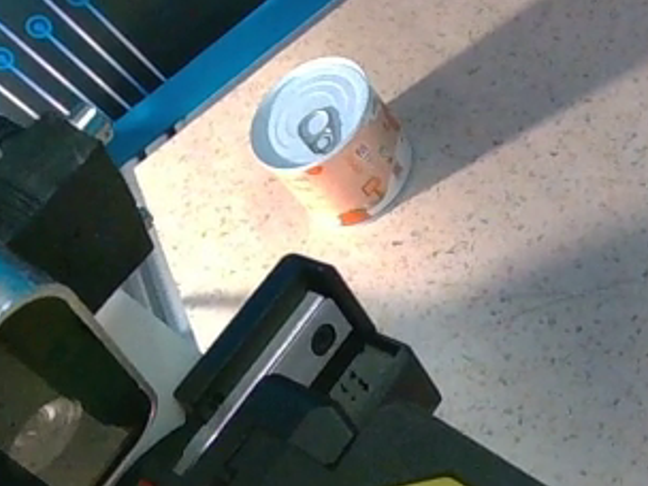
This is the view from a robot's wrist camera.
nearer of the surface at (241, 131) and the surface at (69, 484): The surface at (69, 484).
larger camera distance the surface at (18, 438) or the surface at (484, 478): The surface at (484, 478).
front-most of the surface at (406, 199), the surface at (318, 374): The surface at (318, 374).
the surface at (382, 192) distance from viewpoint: 479mm.
